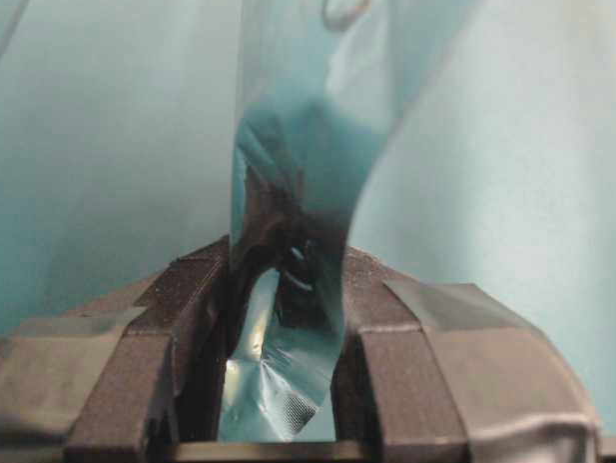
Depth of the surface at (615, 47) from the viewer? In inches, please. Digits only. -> 8.6
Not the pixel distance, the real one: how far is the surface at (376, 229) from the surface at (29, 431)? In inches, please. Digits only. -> 4.8
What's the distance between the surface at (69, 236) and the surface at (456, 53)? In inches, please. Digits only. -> 5.3
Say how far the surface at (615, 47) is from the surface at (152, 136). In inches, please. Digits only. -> 6.3
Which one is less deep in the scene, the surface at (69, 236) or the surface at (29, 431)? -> surface at (29, 431)
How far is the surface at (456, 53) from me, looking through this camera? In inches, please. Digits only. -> 8.4
